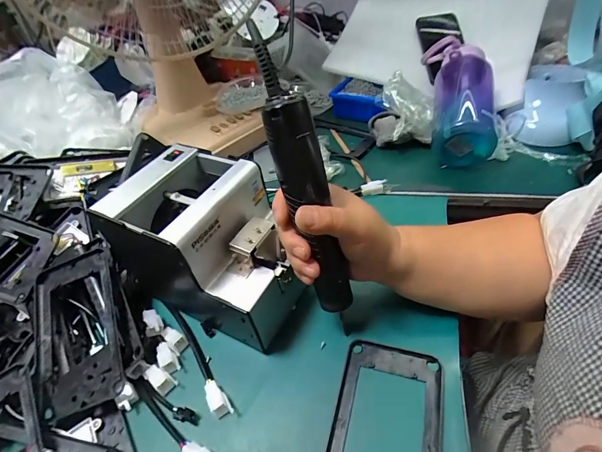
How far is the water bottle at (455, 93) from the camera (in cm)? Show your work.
Edge pixels: (450, 35), (466, 167)
True span across the line of sight ≈ 20.5 cm
Span in pixels = sqrt((466 - 450)^2 + (167 - 35)^2) = 133 px
Focal length ≈ 350 px
Depth = focal length * true span / span in pixels = 350 * 20.5 / 133 = 53.9 cm
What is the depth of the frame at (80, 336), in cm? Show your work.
Edge pixels: (71, 260), (84, 410)
True span across the line of sight ≈ 15.9 cm
Span in pixels = sqrt((84 - 71)^2 + (410 - 260)^2) = 151 px
Depth = focal length * true span / span in pixels = 350 * 15.9 / 151 = 36.9 cm
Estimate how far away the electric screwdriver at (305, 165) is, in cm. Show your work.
Edge pixels: (252, 20), (331, 312)
True span across the line of sight ≈ 24.0 cm
Span in pixels = sqrt((331 - 252)^2 + (312 - 20)^2) = 302 px
Depth = focal length * true span / span in pixels = 350 * 24.0 / 302 = 27.8 cm
